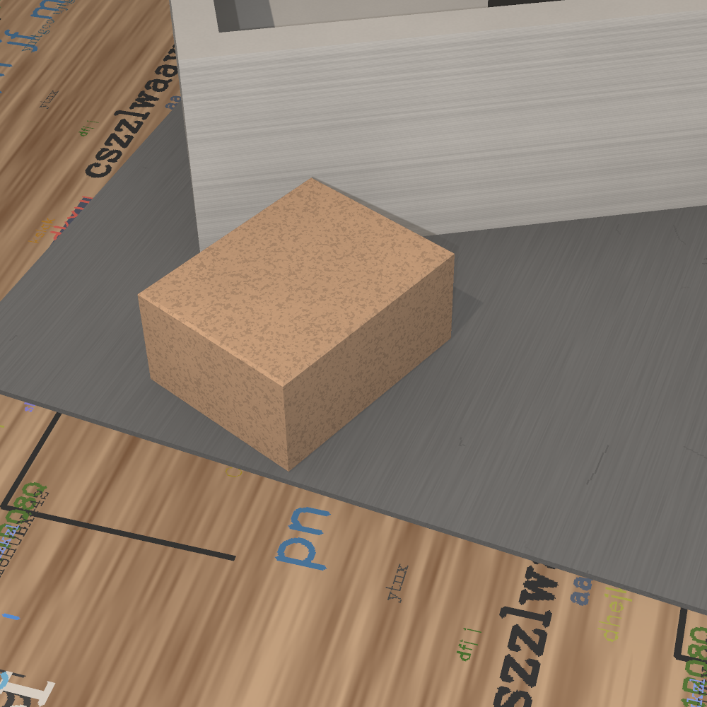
**From where this photo was taken, how far away is the box at (298, 319)? (Unit: inches)**
15.4

**Between the spot at pixel (193, 250) and the spot at pixel (133, 646), what's closest to the camera?**
spot at pixel (133, 646)

**Checking: how far is the spot at pixel (479, 88) from my camera right now? (Unit: inches)**
17.2

**Compute the depth of the spot at pixel (348, 18) in camera coordinates. (Unit: inches)**
22.3

**The spot at pixel (406, 412) — depth? (Unit: inches)**
16.3

